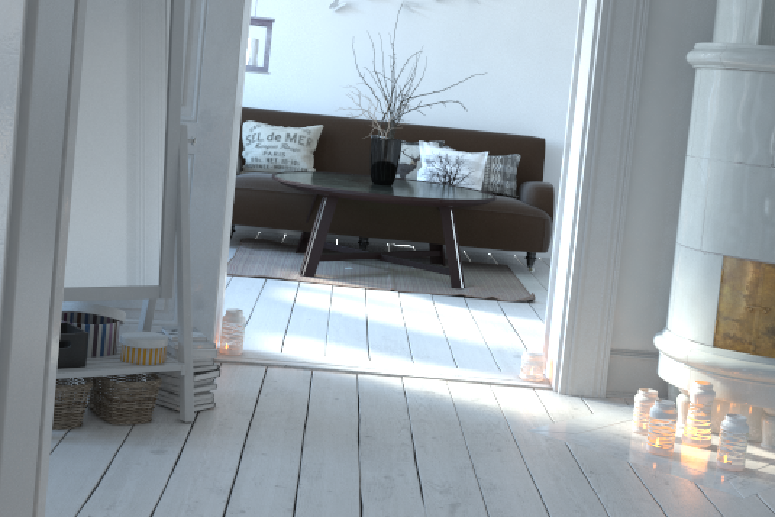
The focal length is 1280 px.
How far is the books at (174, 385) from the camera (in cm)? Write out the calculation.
Edge pixels: (159, 382), (217, 387)
Physical size ≈ 18.5 cm
Size in pixels = sqrt((217 - 159)^2 + (387 - 382)^2) = 58 px
Depth = focal length * physical size / size in pixels = 1280 * 18.5 / 58 = 408.3 cm
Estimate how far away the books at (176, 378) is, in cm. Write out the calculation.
Edge pixels: (159, 376), (219, 375)
Physical size ≈ 19.2 cm
Size in pixels = sqrt((219 - 159)^2 + (376 - 375)^2) = 60 px
Depth = focal length * physical size / size in pixels = 1280 * 19.2 / 60 = 409.6 cm
